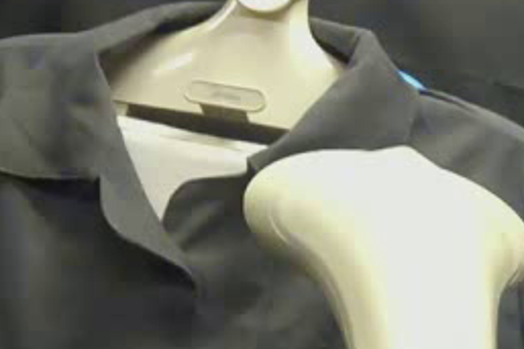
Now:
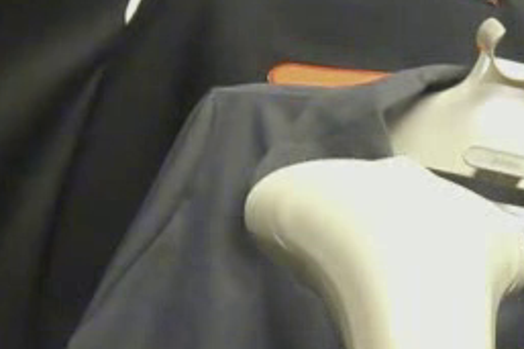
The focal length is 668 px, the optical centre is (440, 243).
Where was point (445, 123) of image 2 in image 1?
[185, 62]
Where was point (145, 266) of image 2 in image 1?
out of view
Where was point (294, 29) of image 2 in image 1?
out of view
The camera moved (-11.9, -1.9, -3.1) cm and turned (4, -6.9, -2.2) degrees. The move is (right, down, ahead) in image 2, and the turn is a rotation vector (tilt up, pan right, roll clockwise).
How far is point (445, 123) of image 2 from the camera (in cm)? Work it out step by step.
In image 1: (185, 62)
Lens distortion: too large to triangulate
Estimated depth ≈ 45.6 cm
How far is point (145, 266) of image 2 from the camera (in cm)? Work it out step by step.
In image 1: out of view, so can't triangulate
Estimated depth ≈ 36.4 cm
